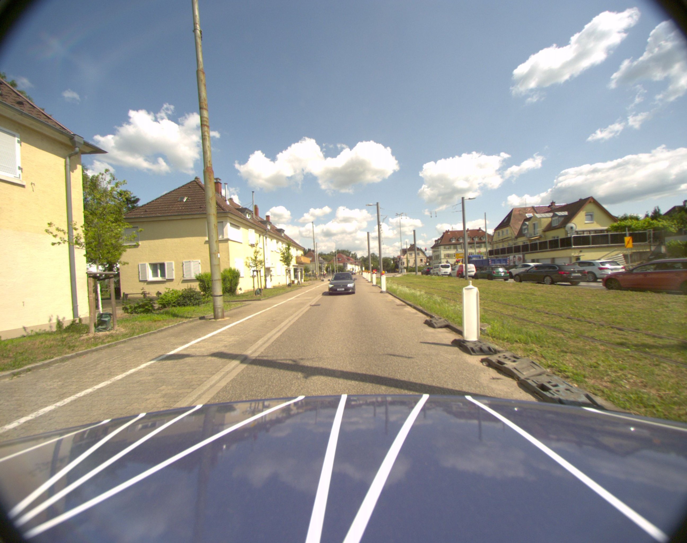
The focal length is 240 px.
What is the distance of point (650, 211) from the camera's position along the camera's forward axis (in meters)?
34.9

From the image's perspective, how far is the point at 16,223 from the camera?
269 inches

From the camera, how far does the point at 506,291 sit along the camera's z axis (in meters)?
15.3

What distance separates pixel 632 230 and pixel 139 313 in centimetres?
4570

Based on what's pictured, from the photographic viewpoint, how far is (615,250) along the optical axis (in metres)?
26.6

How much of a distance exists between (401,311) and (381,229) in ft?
56.5

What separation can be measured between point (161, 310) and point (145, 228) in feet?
36.7

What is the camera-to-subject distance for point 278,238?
100 ft

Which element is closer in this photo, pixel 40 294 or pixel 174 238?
pixel 40 294

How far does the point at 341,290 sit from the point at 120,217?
1342 centimetres

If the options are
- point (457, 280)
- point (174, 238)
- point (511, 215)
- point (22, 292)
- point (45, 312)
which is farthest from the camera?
point (511, 215)

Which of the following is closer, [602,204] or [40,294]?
[40,294]

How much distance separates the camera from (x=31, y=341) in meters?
6.71

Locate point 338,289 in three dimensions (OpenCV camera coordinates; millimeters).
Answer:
(-426, 955, 15377)

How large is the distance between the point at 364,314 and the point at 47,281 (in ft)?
33.3

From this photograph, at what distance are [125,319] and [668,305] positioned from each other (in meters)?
19.9

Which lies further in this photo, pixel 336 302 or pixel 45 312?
pixel 336 302

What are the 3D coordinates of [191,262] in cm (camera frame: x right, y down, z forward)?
(-1175, -93, 1853)

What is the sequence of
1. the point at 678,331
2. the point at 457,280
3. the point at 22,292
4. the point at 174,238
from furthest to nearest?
the point at 457,280, the point at 174,238, the point at 22,292, the point at 678,331

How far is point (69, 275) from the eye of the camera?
7.93 meters

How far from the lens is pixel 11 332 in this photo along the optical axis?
664 cm

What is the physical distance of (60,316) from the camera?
777 cm

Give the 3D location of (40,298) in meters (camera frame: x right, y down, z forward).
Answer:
(-9.20, 0.73, 7.28)
